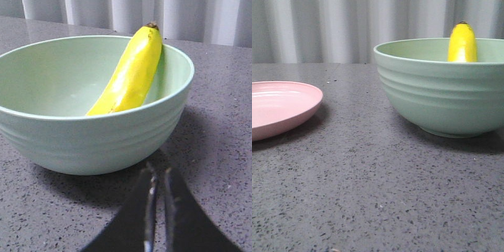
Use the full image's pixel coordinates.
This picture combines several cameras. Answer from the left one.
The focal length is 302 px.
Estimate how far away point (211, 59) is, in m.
0.582
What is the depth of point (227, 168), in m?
0.305
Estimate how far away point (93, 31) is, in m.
0.739
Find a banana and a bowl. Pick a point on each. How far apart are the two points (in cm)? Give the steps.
Banana: at (131, 73), depth ~ 31.8 cm
Bowl: at (81, 138), depth ~ 21.6 cm
Difference across the image ~ 6.4 cm
Depth difference = 31.8 - 21.6 = 10.2 cm
Total distance = sqrt(difference across the image**2 + depth difference**2) = sqrt(6.4**2 + 10.2**2) = 12.0 cm
